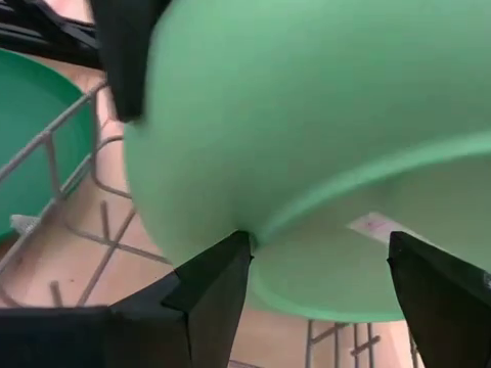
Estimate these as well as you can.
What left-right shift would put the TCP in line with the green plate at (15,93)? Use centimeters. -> left 29.1
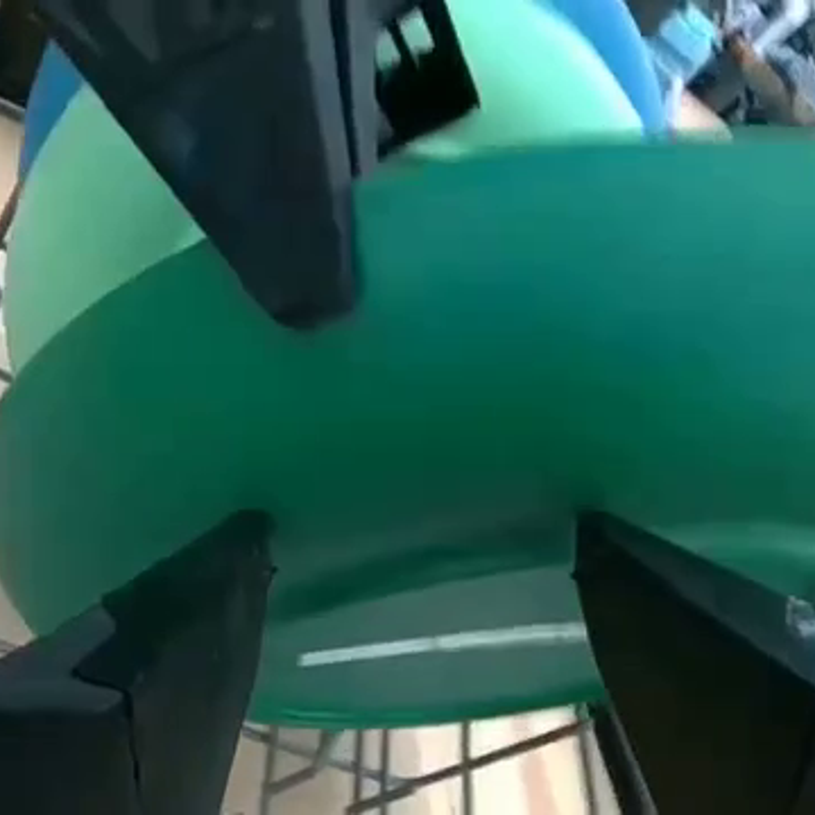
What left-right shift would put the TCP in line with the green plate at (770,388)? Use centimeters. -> right 4.9
